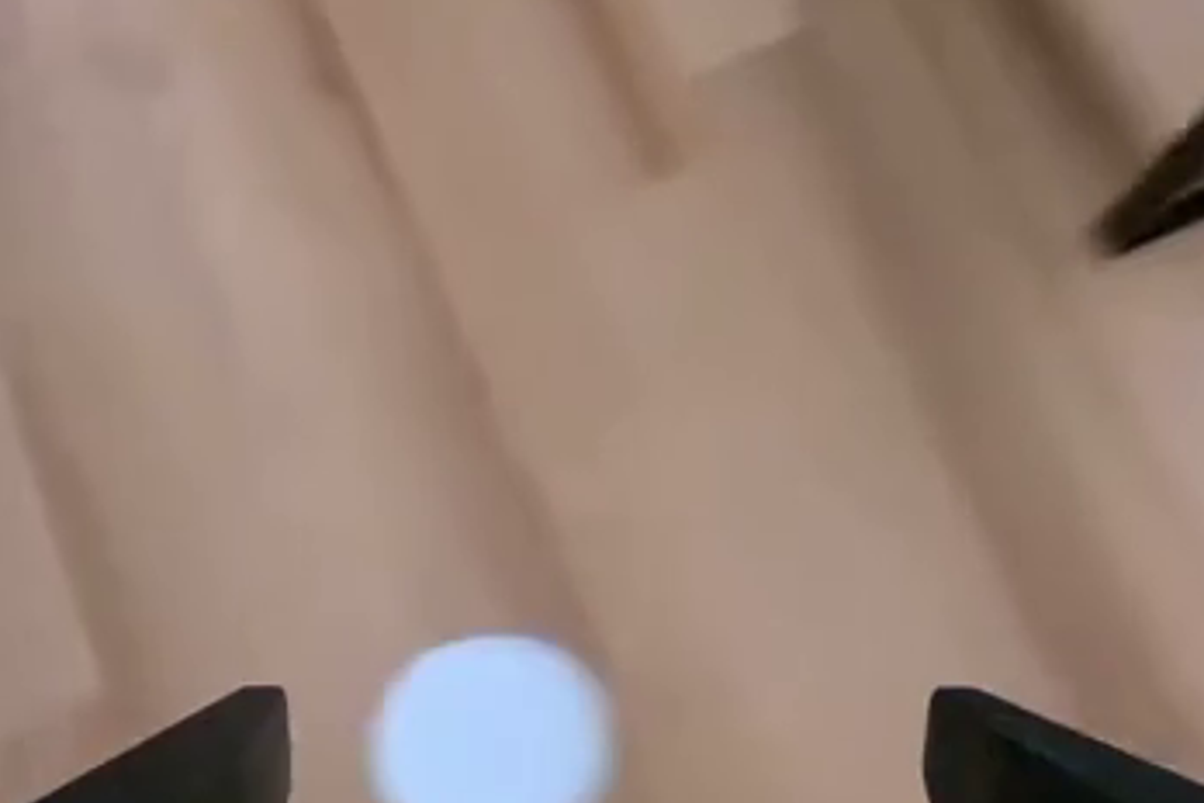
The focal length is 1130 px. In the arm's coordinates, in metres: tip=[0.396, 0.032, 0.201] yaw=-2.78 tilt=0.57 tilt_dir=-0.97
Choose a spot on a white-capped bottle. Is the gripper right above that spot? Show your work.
White-capped bottle: at (493, 742)
Spot straight below the gripper: (664, 742)
Offset right in the picture: about -0.032 m
Offset up in the picture: about -0.001 m
Picture right, in the arm's axes = (cos(yaw), sin(yaw)) = (cos(-2.78), sin(-2.78)) = (-0.935, -0.354)
Picture up, in the arm's axes = (-sin(yaw), cos(yaw)) = (0.354, -0.935)
Move = offset right * picture right + offset up * picture up = -0.032 * (-0.935, -0.354) + (-0.001) * (0.354, -0.935) = (0.030, 0.012) m
Goal = tip + move = (0.396, 0.032) + (0.030, 0.012) = (0.426, 0.044) m
Distance to move = sqrt(0.030^2 + 0.012^2) = 0.032 m
Lined up (within 0.02 m)? 0.032 >= 0.02, so no
